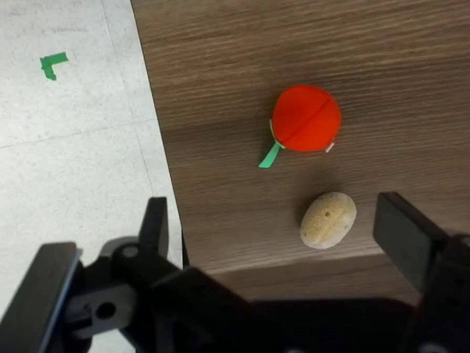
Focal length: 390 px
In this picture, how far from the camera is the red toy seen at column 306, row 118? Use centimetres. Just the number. 31.7
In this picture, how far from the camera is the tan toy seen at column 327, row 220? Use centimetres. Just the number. 34.6
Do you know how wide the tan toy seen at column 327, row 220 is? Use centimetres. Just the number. 4.3
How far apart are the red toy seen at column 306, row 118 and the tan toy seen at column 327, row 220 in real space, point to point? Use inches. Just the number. 3.8
